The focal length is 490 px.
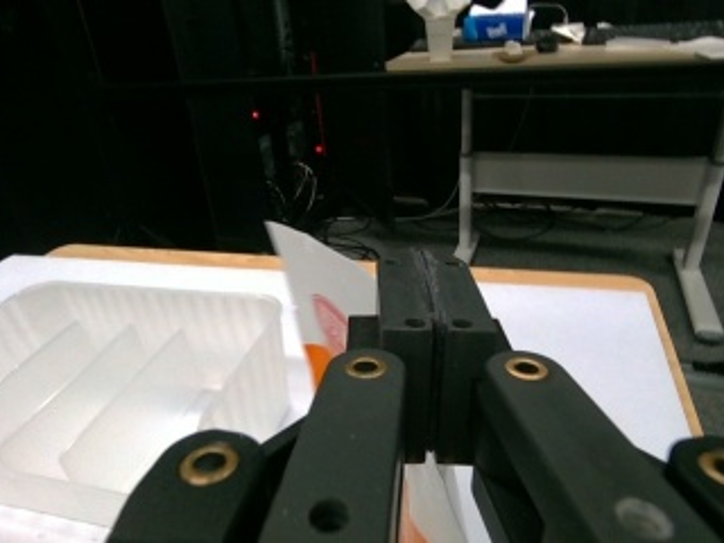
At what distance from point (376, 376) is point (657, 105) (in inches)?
71.92

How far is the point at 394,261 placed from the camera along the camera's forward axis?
0.112 metres

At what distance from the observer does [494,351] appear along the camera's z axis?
78 mm

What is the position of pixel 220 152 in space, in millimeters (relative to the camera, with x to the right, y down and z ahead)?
(-438, -370, 1540)

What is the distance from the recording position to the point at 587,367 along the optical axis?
380mm

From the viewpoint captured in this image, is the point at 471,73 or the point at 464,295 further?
the point at 471,73

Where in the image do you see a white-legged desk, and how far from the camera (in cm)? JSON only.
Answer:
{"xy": [593, 179], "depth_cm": 157.0}

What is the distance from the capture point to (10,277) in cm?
62.7

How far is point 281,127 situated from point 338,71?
32.0cm

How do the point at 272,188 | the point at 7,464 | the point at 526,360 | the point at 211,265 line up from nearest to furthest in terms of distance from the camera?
1. the point at 526,360
2. the point at 7,464
3. the point at 211,265
4. the point at 272,188

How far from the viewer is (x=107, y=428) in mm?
314

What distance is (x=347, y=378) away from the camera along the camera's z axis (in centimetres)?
7.0

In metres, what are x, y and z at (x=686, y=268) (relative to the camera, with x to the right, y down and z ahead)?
(1.034, -0.011, 1.529)

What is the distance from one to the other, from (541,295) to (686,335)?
1141 mm

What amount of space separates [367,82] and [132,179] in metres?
0.869

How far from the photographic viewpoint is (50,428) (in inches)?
12.79

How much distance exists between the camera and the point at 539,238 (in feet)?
6.154
